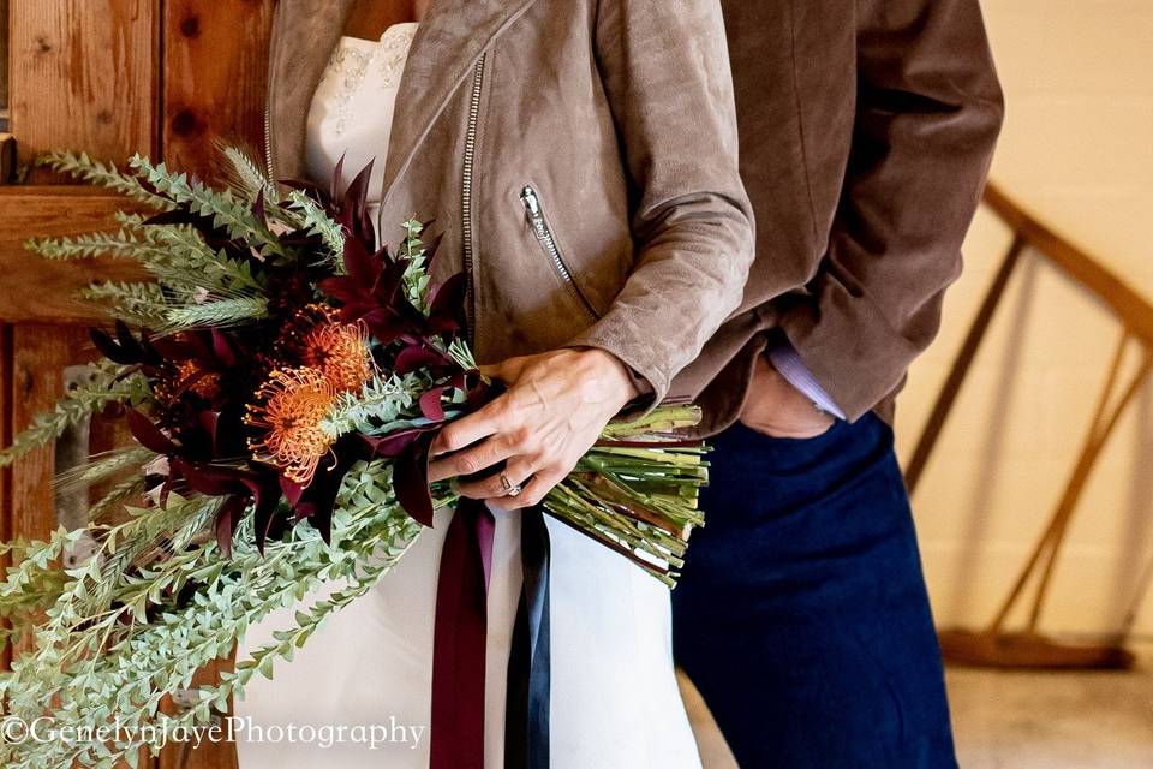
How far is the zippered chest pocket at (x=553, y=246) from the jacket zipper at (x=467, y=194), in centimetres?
7.1 cm

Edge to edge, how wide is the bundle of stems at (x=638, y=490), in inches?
4.5 in

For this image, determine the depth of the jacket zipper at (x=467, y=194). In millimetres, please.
1022 mm

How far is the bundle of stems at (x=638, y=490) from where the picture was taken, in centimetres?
106.6 cm

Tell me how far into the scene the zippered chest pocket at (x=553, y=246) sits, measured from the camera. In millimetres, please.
1023 mm

